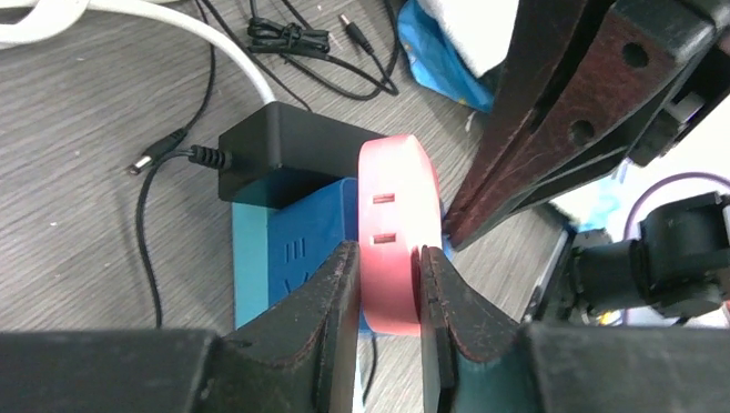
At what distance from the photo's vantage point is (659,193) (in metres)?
0.644

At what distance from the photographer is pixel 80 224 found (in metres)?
0.207

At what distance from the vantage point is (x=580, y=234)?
482mm

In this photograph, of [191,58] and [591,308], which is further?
[591,308]

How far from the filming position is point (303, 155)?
0.602ft

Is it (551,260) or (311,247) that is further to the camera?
(551,260)

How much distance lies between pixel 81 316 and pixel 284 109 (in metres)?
0.117

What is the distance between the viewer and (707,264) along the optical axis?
0.341 metres

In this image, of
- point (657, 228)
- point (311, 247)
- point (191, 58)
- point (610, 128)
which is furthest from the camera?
point (657, 228)

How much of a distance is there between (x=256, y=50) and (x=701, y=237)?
350 mm

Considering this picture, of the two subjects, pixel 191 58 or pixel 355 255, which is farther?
pixel 191 58

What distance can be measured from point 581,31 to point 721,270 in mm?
306

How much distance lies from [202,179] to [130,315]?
0.239 ft

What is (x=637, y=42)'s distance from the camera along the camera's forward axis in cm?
11.2

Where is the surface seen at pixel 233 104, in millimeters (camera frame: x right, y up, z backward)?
(-72, 56, -269)

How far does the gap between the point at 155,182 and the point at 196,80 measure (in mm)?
63

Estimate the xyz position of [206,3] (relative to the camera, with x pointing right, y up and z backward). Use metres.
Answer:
(-0.089, 0.115, -0.274)

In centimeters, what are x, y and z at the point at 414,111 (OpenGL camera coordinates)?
(3.9, 7.4, -37.3)

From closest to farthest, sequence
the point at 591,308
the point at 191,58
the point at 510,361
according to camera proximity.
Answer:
the point at 510,361 → the point at 191,58 → the point at 591,308

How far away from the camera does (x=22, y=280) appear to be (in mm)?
190

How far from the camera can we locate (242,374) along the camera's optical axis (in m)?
0.034

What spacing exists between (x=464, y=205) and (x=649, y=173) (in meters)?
0.615

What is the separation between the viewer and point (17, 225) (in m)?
0.194
